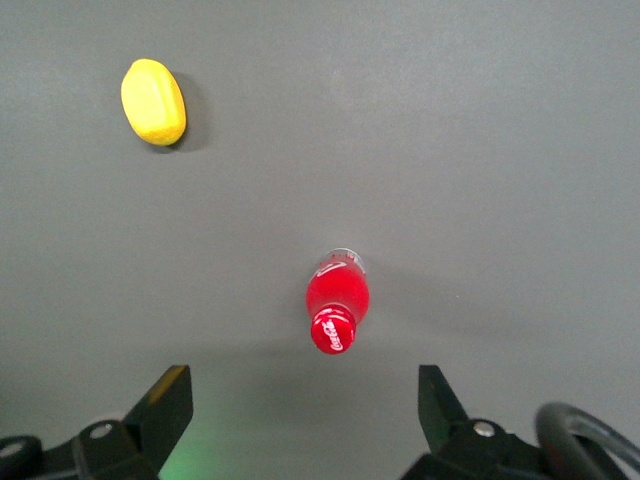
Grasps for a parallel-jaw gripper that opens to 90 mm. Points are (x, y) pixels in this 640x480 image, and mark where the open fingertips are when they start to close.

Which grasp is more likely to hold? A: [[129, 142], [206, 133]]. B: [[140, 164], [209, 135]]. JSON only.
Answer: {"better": "A", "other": "slips"}

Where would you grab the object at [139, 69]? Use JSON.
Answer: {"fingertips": [[118, 111], [203, 104]]}

